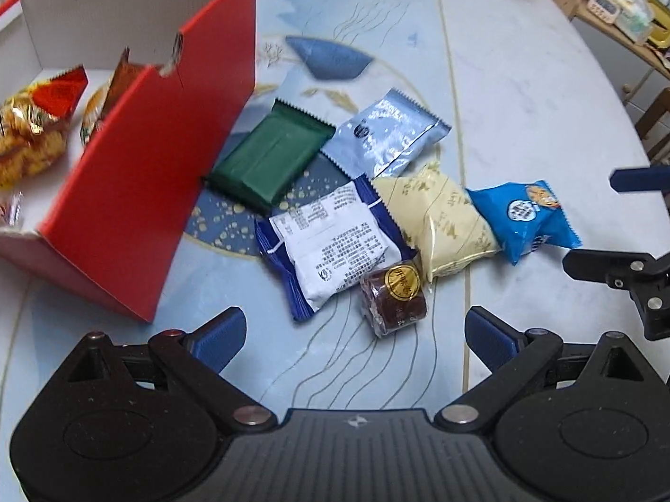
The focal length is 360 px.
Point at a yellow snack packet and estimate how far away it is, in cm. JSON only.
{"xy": [437, 217], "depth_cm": 20.0}
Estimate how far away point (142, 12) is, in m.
0.208
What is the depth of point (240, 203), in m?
0.217
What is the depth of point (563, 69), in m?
0.414
